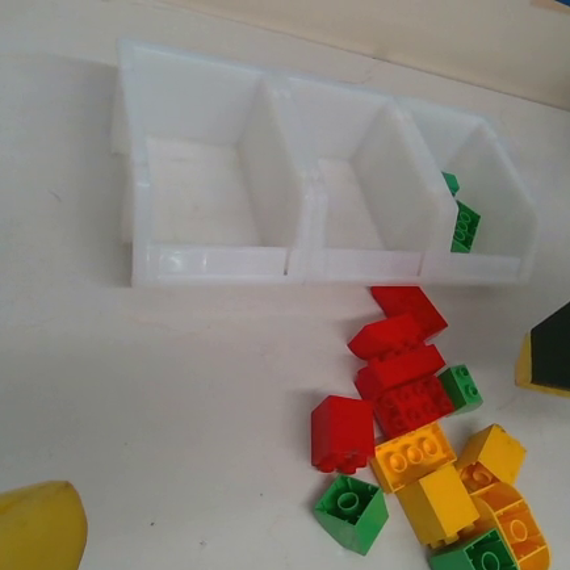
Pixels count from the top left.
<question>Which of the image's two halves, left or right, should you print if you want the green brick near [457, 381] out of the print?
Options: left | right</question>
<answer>left</answer>
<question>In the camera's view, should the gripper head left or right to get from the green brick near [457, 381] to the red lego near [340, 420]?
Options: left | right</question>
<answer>left</answer>
